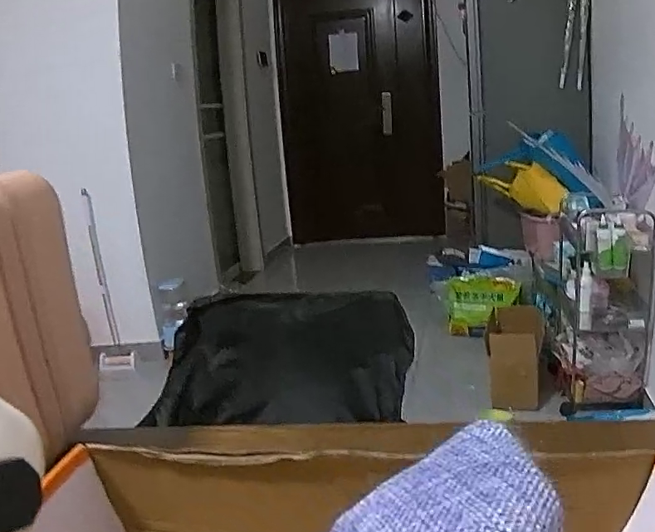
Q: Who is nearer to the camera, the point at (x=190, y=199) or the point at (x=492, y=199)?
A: point at (x=492, y=199)
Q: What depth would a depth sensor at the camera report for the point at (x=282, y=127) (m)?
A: 4.72
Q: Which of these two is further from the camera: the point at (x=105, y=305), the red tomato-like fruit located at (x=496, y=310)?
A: not in the image
